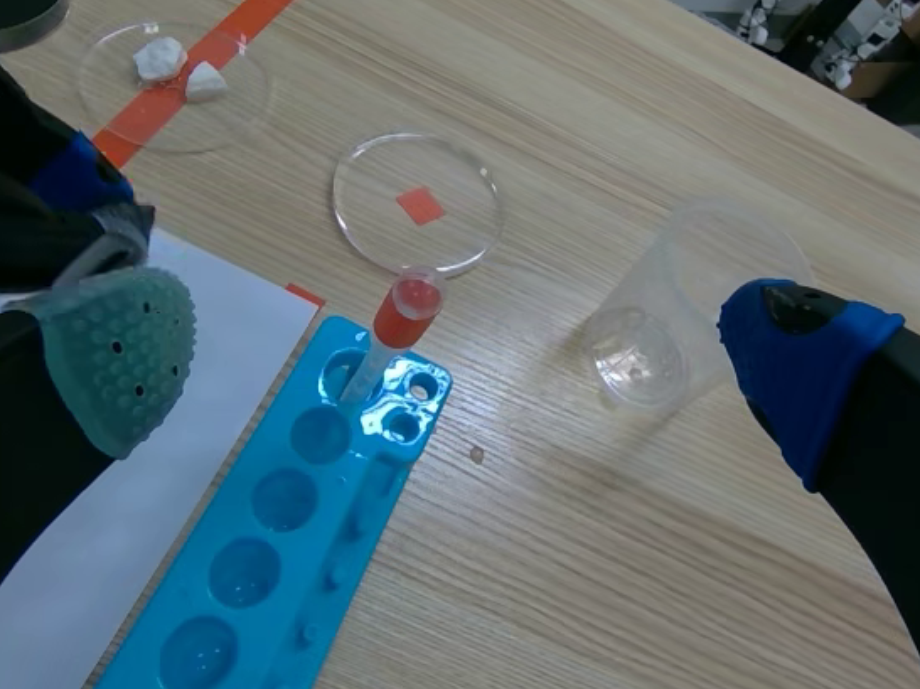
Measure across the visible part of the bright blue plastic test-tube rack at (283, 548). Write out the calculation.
Physical size ~ 5.3 cm
Opposite edges: (214, 495), (358, 584)
Size in the image = sqrt((358 - 214)**2 + (584 - 495)**2) = 169 px
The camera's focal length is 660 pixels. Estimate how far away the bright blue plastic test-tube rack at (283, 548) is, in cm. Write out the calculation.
Distance from the camera = focal length * physical size / size in the image = 660 * 5.3 / 169 = 20.7 cm
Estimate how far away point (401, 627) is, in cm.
25.5
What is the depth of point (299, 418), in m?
0.211
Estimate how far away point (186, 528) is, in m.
0.247
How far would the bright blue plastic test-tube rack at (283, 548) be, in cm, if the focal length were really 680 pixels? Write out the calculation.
Distance from the camera = focal length * physical size / size in the image = 680 * 5.3 / 169 = 21.3 cm
